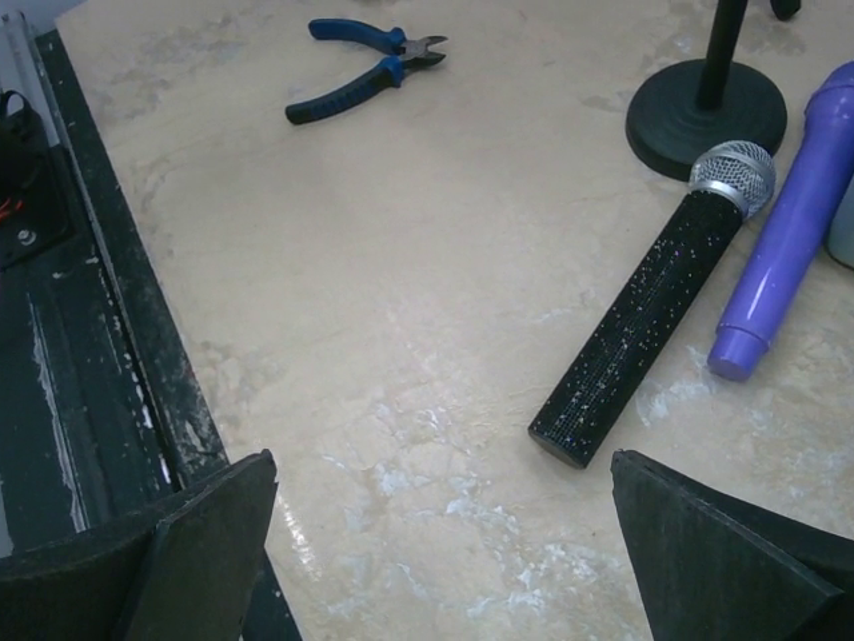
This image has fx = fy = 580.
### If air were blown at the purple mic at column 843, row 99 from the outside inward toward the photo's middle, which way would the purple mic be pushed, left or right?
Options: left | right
left

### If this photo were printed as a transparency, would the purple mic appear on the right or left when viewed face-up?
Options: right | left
right

